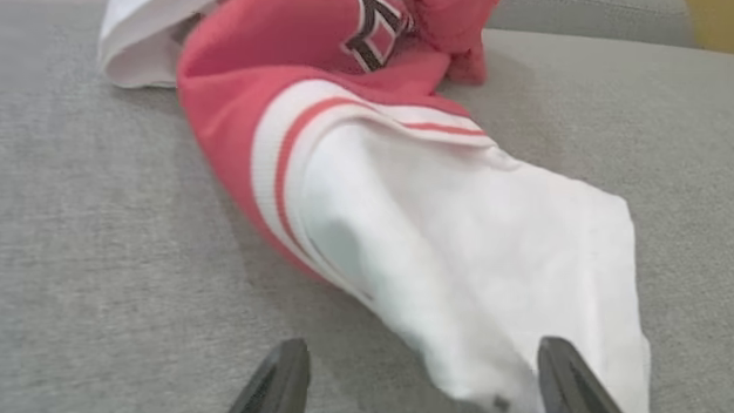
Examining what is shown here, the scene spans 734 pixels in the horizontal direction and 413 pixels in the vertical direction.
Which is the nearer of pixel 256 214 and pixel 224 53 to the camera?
pixel 256 214

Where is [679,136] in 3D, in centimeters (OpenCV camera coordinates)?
(14.4, -3.3, 26.1)

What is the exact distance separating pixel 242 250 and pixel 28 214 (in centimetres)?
5.5

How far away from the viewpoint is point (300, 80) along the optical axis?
0.137m

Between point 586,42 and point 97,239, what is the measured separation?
29.5cm

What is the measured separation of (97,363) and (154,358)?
1.1 centimetres

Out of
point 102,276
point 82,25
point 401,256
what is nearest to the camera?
point 401,256

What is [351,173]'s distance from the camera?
114 millimetres

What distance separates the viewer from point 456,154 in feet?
0.542

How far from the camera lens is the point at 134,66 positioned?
212mm

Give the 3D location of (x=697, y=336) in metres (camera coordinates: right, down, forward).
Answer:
(0.099, 0.038, 0.160)

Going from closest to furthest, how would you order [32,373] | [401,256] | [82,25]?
[401,256]
[32,373]
[82,25]

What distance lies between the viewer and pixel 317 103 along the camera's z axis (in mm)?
128

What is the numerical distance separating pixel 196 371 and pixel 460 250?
0.225ft

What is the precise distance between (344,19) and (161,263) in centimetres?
9.5

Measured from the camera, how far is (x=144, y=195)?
17.0cm

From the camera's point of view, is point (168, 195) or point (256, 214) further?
point (168, 195)

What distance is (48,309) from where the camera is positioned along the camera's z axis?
135 mm

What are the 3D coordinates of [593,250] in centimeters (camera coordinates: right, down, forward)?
(6.3, 1.2, 15.6)

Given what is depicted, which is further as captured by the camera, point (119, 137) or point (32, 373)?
point (119, 137)

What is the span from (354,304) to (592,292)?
6.2 centimetres

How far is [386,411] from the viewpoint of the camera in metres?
0.126

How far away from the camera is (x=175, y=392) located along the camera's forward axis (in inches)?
4.82
